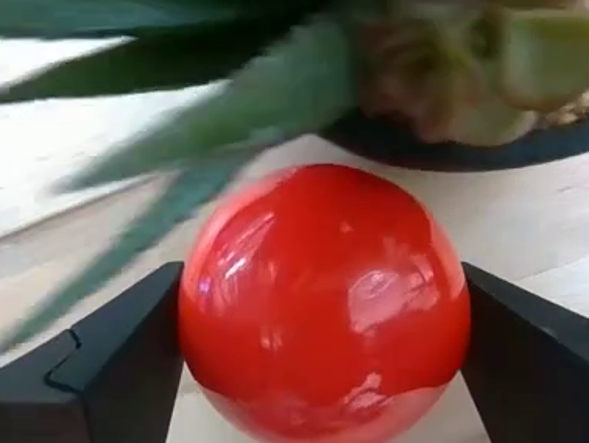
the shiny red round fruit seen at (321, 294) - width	5.0 cm
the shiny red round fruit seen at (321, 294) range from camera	8.0 cm
